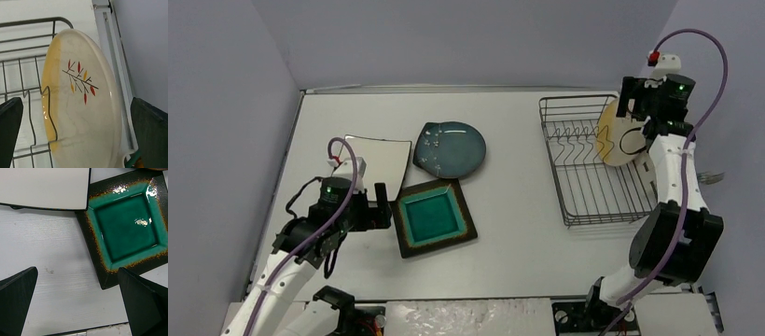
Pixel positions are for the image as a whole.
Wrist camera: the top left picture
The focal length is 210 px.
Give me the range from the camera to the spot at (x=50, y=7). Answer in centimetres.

43.7 centimetres

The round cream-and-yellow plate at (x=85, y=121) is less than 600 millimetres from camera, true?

Yes

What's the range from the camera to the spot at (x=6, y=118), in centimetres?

11.8 centimetres

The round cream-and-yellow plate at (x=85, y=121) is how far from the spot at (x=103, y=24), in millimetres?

291 millimetres

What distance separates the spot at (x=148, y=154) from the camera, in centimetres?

11.5 centimetres

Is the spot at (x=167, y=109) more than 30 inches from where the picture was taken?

No

